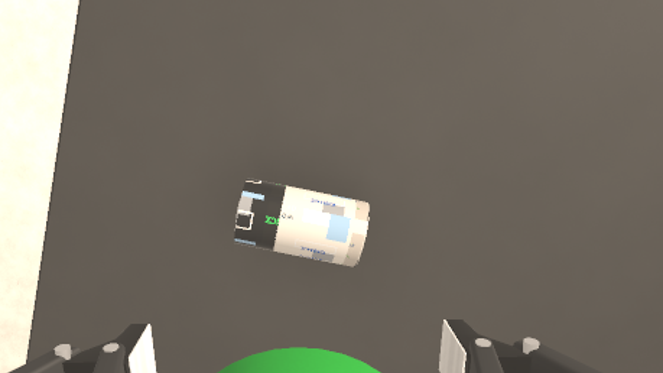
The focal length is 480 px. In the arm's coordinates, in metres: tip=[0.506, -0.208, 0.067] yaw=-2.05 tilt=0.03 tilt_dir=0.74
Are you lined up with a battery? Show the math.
Battery: at (301, 223)
Going straight down, the gripper lands at: (300, 257)
Gap right in the image ~ 0.001 m
Gap up in the image ~ 0.029 m
Image right, in the arm's axes = (cos(yaw), sin(yaw)) = (cos(-2.05), sin(-2.05)) = (-0.461, -0.887)
Image up, in the arm's axes = (-sin(yaw), cos(yaw)) = (0.887, -0.461)
Move = gap right * image right + gap up * image up = 0.001 * (-0.461, -0.887) + 0.029 * (0.887, -0.461) = (0.025, -0.014) m
New position = tip + move = (0.506, -0.208) + (0.025, -0.014) = (0.531, -0.222) m
Distance to move = sqrt(0.025**2 + (-0.014)**2) = 0.029 m
Lined up (within 0.02 m)? 0.029 >= 0.02, so no
